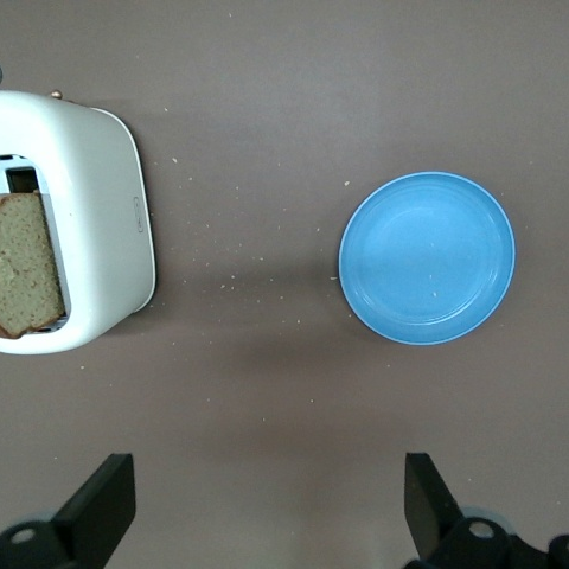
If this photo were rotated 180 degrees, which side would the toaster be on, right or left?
right

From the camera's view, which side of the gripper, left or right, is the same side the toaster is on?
left

